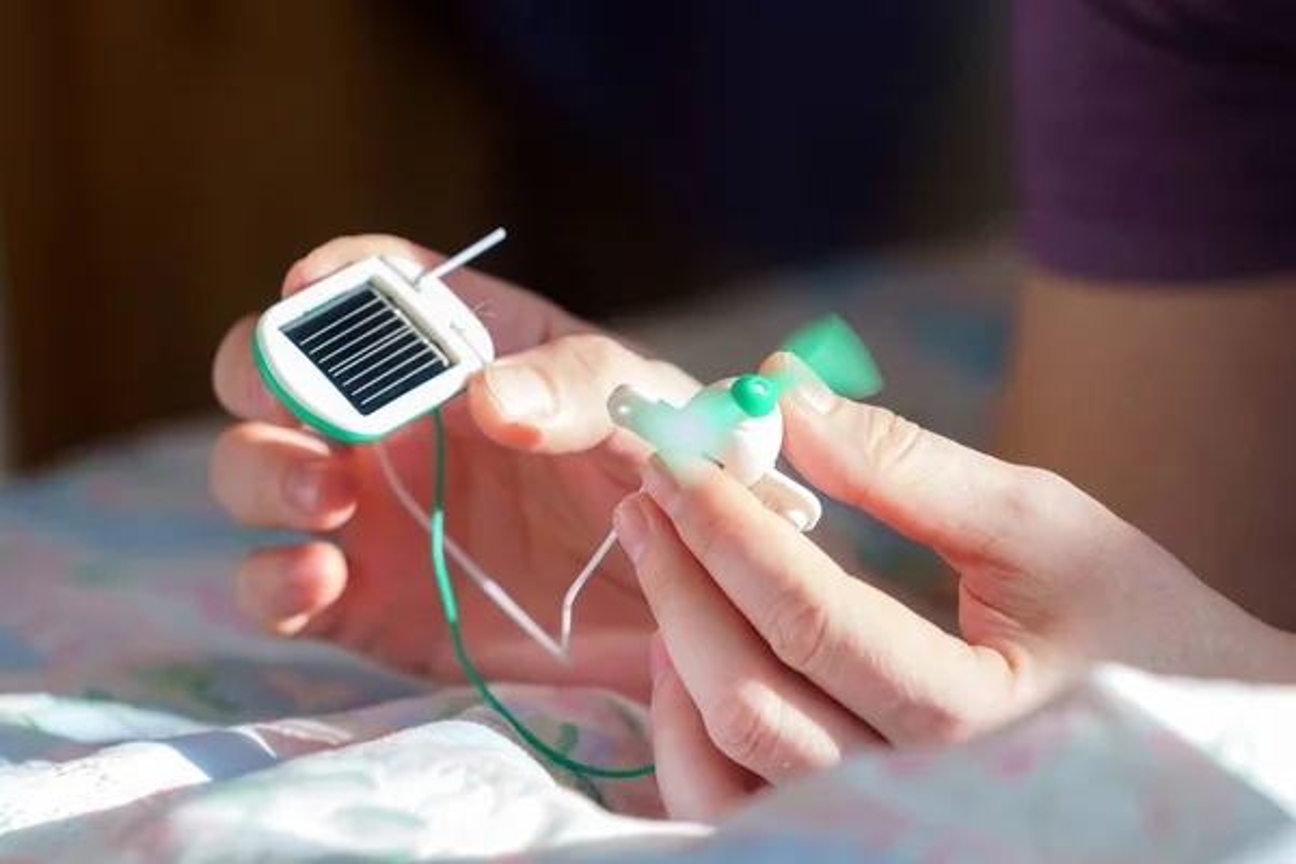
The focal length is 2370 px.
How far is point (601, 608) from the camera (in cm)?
48.4
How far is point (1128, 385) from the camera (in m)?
0.568
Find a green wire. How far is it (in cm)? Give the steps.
Pixel: (459, 640)
Opposite edges: (433, 411), (571, 770)
Apparent size = √((571 - 433)² + (770 - 411)²) = 385 px
Real size ≈ 7.3 cm
Distance from the camera = focal length · real size / apparent size = 2370 · 7.3 / 385 = 44.9 cm
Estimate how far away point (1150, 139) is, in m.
0.554
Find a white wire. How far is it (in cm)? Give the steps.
Pixel: (493, 584)
Opposite edges: (374, 450), (571, 623)
Apparent size = √((571 - 374)² + (623 - 450)²) = 262 px
Real size ≈ 5.4 cm
Distance from the camera = focal length · real size / apparent size = 2370 · 5.4 / 262 = 48.8 cm
